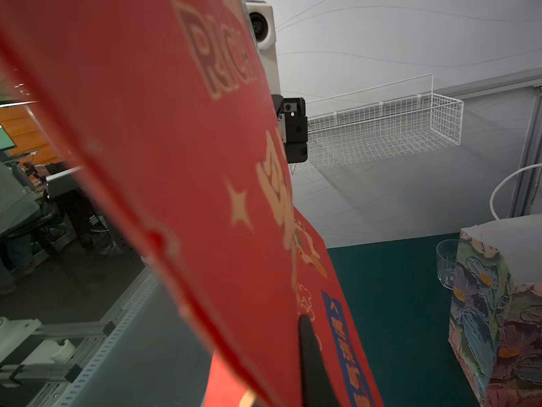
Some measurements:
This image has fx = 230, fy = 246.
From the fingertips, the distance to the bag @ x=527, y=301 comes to 33.1 cm.
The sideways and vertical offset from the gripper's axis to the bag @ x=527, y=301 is 27.4 cm to the right and 13.4 cm down.
